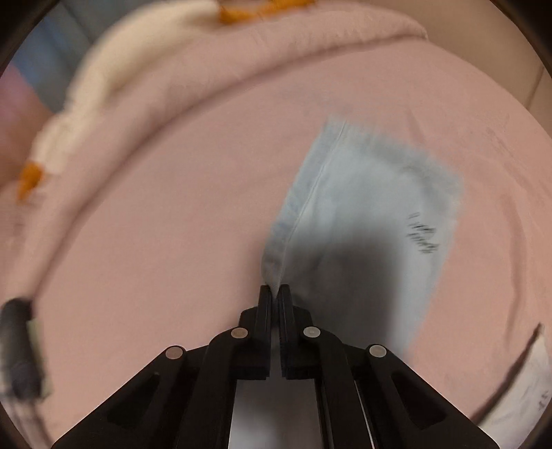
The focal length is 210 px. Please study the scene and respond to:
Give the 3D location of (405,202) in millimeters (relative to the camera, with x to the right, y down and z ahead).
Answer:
(104, -27, 146)

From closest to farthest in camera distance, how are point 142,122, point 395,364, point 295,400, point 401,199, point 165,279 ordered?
1. point 395,364
2. point 295,400
3. point 401,199
4. point 165,279
5. point 142,122

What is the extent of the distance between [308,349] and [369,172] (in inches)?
5.73

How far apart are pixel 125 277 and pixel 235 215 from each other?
151 millimetres

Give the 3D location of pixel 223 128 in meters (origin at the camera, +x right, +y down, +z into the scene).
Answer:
(-0.065, -0.137, 0.241)

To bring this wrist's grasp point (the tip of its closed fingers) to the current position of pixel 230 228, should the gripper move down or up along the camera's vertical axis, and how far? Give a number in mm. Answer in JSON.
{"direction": "up", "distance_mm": 43}

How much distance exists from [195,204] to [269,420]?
205 mm

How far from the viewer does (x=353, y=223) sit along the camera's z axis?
5.97 inches

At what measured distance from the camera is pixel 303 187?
17.5 centimetres

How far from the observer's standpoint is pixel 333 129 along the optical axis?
0.640ft

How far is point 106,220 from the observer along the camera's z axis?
24.6 centimetres

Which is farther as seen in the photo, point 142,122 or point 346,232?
point 142,122

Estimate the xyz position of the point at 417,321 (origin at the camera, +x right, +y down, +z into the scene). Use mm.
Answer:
(101, 60, 117)

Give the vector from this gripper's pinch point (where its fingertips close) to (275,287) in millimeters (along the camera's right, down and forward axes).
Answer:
(-1, -2, 13)

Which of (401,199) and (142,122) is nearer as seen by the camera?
(401,199)

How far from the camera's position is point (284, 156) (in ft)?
0.65

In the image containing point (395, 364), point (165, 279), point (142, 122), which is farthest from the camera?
point (142, 122)

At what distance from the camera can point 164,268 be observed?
7.31 inches

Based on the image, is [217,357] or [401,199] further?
[401,199]

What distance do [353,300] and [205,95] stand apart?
12.84 inches

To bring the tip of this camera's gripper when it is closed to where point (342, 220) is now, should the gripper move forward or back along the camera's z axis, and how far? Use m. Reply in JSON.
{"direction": "forward", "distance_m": 0.025}

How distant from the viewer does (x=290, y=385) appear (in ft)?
0.40

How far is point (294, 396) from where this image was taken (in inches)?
4.66

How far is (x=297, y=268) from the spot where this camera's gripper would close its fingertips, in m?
0.03

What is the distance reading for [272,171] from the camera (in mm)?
195

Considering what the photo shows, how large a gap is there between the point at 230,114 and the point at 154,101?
0.418ft

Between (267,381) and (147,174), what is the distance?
285 millimetres
